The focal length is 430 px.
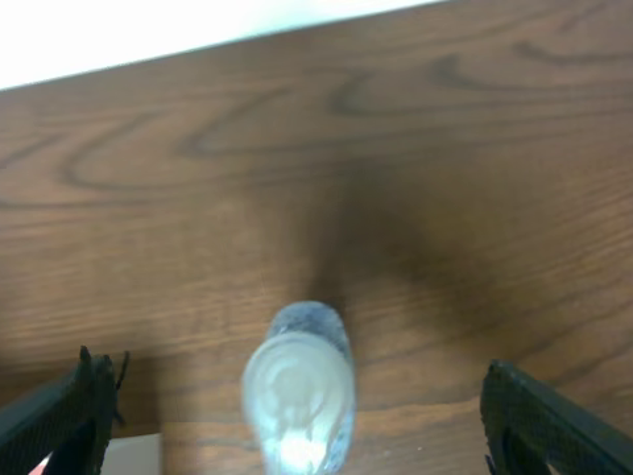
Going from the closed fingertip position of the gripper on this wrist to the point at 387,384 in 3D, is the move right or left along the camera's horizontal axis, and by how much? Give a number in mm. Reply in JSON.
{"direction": "right", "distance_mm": 52}

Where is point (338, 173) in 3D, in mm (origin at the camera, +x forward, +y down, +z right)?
(344, -51, 17)

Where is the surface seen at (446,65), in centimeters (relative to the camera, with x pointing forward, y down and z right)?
(37.4, -14.9, 11.2)

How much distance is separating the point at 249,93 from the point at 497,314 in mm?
268

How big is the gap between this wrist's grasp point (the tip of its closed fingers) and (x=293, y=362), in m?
0.067

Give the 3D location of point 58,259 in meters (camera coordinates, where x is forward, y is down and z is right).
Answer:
(0.330, 0.017, -0.205)

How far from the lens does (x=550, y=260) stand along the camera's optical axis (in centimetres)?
31.4

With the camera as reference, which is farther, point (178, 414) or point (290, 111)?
point (290, 111)

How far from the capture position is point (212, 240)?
33.0 cm

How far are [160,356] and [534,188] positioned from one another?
1.006 ft

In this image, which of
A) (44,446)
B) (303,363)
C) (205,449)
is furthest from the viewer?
(205,449)

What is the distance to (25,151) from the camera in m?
0.365

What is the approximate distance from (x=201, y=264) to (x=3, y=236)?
0.171 metres

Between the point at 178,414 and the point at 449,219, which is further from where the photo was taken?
the point at 449,219

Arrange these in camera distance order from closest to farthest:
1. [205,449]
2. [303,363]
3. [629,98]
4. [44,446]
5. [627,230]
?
[44,446] → [303,363] → [205,449] → [627,230] → [629,98]

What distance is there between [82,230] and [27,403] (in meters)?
0.307

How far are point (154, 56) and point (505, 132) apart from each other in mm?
319

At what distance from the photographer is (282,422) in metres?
0.156

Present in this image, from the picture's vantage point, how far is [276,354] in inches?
6.36

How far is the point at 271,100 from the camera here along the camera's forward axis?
1.214ft

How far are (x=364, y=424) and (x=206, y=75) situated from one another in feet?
1.036

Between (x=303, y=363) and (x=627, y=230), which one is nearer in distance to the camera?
(x=303, y=363)

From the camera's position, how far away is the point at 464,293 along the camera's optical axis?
30.8 cm

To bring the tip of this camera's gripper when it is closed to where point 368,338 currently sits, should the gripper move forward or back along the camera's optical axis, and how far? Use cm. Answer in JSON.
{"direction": "forward", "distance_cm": 20.6}

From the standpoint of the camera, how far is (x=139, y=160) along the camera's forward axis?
1.171ft

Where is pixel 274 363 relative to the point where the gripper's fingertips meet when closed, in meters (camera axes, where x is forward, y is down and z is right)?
(0.065, 0.013, -0.011)

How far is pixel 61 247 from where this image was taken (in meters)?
0.334
